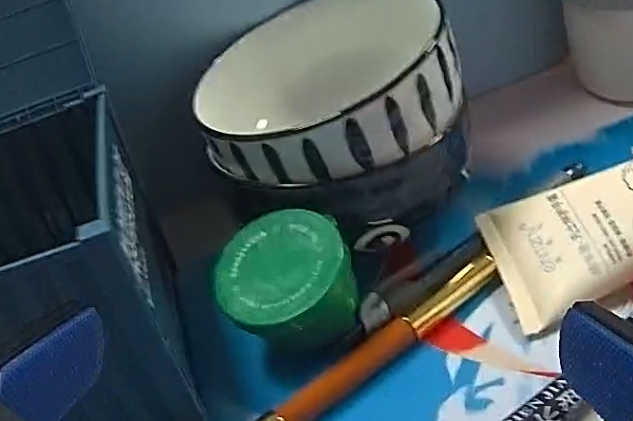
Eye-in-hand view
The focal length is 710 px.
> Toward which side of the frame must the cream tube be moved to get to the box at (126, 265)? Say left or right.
left
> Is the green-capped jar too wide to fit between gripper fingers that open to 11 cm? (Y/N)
N
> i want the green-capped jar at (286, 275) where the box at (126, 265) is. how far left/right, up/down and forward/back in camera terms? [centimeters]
left 4.0 cm / up 1.1 cm / back 5.0 cm
